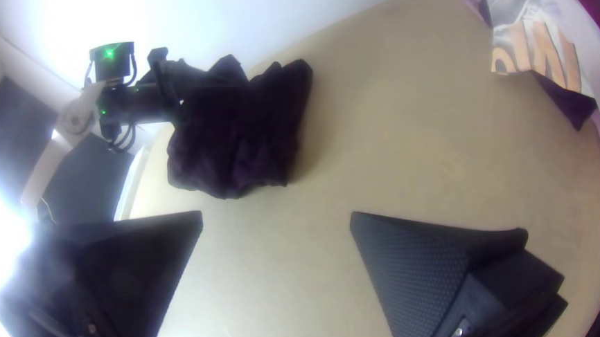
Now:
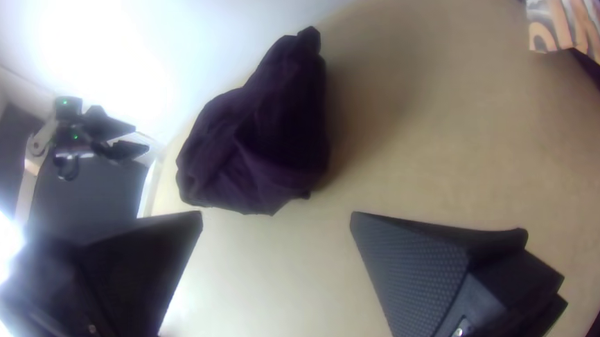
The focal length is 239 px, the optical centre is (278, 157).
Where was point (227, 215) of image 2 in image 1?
[210, 200]
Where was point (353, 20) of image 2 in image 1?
[342, 33]
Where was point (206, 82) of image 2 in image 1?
hidden
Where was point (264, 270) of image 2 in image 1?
[240, 250]
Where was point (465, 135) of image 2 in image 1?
[425, 138]
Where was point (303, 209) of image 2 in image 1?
[279, 197]
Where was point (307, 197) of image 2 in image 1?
[283, 186]
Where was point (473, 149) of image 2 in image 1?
[431, 150]
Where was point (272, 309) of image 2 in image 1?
[245, 286]
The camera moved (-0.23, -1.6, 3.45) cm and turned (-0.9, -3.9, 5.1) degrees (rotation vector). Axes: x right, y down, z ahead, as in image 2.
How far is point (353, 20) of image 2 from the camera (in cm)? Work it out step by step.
Match in image 1: (342, 33)
Lens distortion: too large to triangulate
Estimated depth ≈ 30.5 cm
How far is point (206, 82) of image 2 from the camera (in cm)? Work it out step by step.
Match in image 1: hidden, so can't triangulate
Estimated depth ≈ 71.8 cm
